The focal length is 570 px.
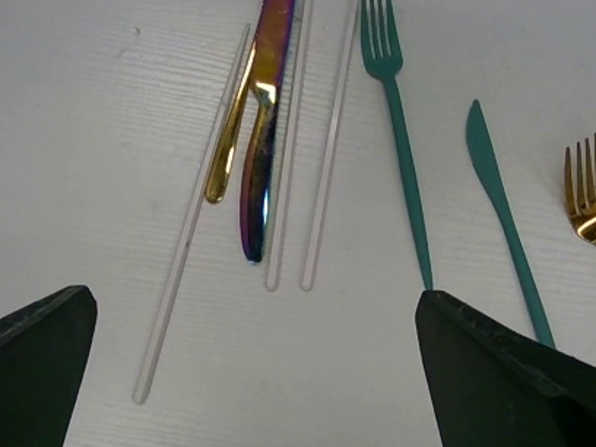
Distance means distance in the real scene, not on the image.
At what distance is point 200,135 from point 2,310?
6.14 inches

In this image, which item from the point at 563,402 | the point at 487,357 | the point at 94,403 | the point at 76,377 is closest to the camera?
the point at 563,402

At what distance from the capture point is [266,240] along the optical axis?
33.5 centimetres

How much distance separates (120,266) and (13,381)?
0.766ft

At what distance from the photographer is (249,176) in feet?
1.09

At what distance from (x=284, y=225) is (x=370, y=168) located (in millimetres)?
61

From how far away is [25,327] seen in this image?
4.29 inches

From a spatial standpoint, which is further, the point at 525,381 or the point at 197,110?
the point at 197,110

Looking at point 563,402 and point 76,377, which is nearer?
point 563,402

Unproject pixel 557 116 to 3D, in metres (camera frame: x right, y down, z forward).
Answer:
(0.154, -0.064, 0.344)

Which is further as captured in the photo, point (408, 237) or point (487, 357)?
point (408, 237)

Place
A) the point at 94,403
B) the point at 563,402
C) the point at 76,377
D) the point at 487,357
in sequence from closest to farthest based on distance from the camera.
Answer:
the point at 563,402, the point at 487,357, the point at 76,377, the point at 94,403

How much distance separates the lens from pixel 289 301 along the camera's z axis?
334mm

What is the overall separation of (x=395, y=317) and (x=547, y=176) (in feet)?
0.40

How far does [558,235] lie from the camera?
34.2cm

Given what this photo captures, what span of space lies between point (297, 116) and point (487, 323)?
0.24m

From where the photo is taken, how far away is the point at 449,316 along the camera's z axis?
12.6cm

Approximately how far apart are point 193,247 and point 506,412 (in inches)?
10.13

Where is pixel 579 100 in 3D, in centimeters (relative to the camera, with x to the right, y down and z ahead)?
(16.7, -7.3, 34.5)

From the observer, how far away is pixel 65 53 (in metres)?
0.33

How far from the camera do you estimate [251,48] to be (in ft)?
1.10

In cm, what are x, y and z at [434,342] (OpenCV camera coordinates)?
(3.2, 2.8, 13.6)

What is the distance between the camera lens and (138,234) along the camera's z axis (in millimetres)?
331
